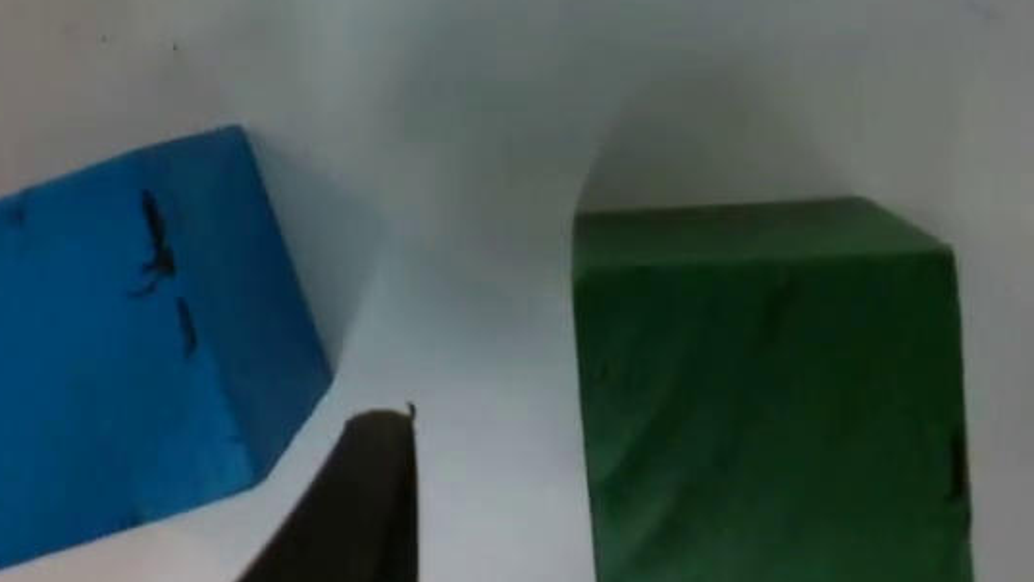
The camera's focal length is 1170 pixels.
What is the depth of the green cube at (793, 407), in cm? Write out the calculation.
Real size ~ 4.9 cm
Endpoints: (584, 419), (962, 398)
Size in the image = sqrt((962 - 584)**2 + (419 - 398)**2) = 379 px
Depth = focal length * real size / size in the image = 1170 * 4.9 / 379 = 15.1 cm
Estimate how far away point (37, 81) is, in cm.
21.5
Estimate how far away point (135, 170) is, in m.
0.165
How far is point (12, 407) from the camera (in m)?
0.168
